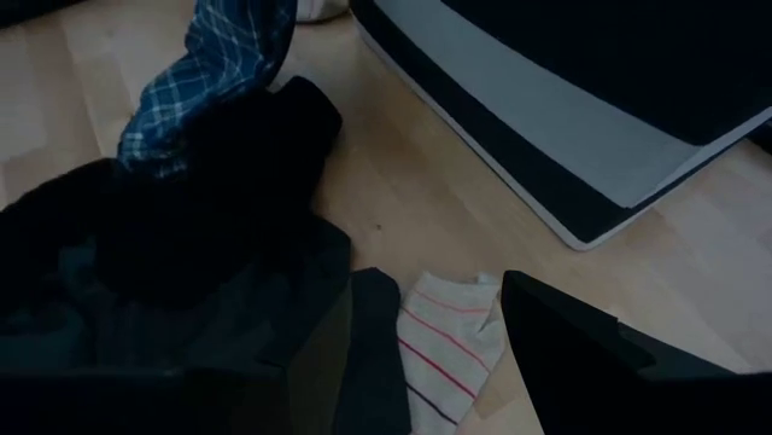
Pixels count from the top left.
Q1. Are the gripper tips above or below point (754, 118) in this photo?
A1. below

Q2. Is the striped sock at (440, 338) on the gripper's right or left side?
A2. right

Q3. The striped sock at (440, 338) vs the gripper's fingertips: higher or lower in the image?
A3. lower

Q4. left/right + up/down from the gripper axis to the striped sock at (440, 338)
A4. 25 millimetres right and 118 millimetres down

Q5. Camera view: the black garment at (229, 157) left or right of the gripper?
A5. left

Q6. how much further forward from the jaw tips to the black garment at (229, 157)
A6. around 190 millimetres

